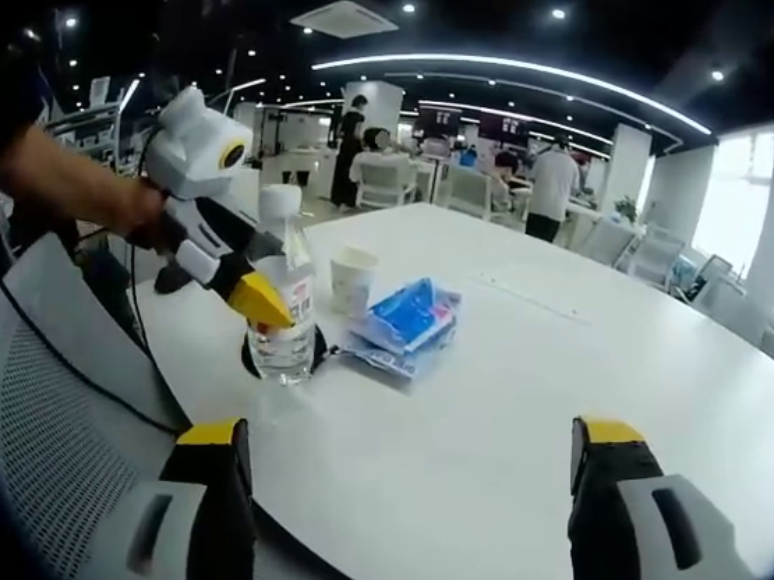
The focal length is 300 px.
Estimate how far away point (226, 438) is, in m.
0.074
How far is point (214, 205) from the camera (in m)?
0.203
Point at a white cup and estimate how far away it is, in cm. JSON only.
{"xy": [354, 265], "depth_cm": 43.5}
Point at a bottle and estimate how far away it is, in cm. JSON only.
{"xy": [278, 251], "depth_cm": 19.9}
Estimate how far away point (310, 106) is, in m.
4.693
